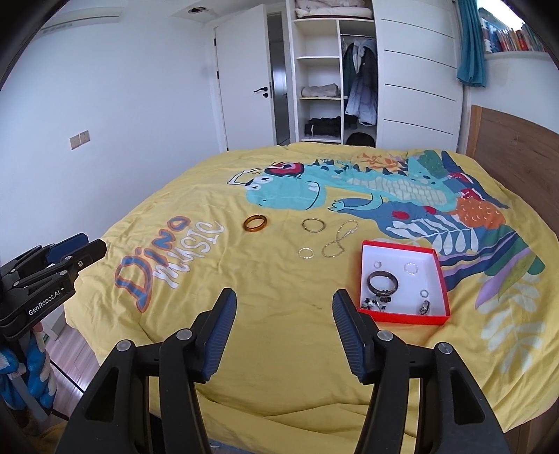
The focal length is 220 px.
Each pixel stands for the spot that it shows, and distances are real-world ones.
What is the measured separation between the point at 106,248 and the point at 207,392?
288 mm

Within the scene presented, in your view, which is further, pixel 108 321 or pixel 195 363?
pixel 108 321

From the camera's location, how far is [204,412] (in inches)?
9.63

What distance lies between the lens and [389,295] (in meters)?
0.42

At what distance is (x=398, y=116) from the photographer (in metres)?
1.31

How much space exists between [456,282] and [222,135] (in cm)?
273.1

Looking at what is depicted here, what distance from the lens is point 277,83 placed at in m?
1.72

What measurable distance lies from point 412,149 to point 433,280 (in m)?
1.10

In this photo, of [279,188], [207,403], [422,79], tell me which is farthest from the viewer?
[422,79]

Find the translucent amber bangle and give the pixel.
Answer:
(255, 222)

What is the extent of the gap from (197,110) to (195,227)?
6.664ft

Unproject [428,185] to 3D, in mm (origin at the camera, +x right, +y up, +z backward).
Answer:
(678, 248, -826)

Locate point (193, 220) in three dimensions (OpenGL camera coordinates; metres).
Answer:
(-0.319, 0.062, -0.711)

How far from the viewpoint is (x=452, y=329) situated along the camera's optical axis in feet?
1.01

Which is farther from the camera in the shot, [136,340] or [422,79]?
[422,79]

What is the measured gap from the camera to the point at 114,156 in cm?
123.3

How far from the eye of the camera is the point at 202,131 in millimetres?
2146

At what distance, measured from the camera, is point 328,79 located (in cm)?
167.1
